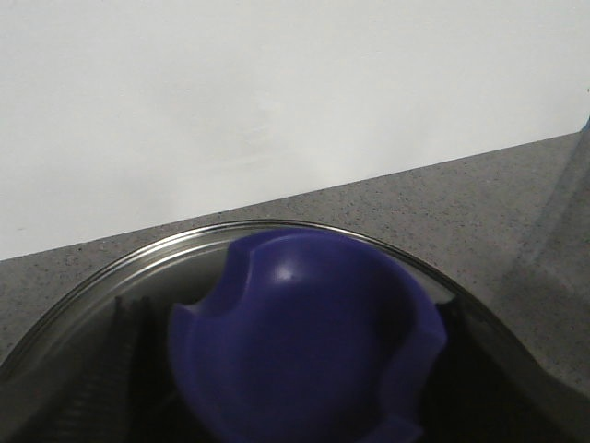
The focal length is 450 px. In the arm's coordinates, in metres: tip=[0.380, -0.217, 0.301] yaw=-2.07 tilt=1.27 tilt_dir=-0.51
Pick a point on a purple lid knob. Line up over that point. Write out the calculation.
Purple lid knob: pixel (314, 341)
Where the gripper would land: (293, 332)
Offset right in the image ≈ 0.004 m
Offset up in the image ≈ -0.006 m
Image right, in the arm's axes = (cos(yaw), sin(yaw)) = (cos(-2.07), sin(-2.07)) = (-0.479, -0.878)
Image up, in the arm's axes = (-sin(yaw), cos(yaw)) = (0.878, -0.479)
Move = offset right × image right + offset up × image up = 0.004 × (-0.479, -0.878) + (-0.006) × (0.878, -0.479) = (-0.007, -0.001) m
Goal = tip + move = (0.380, -0.217) + (-0.007, -0.001) = (0.373, -0.218) m
Distance to move = √((-0.007)² + (-0.001)²) = 0.007 m
Already lined up (within 0.02 m)? 0.007 < 0.02, so yes
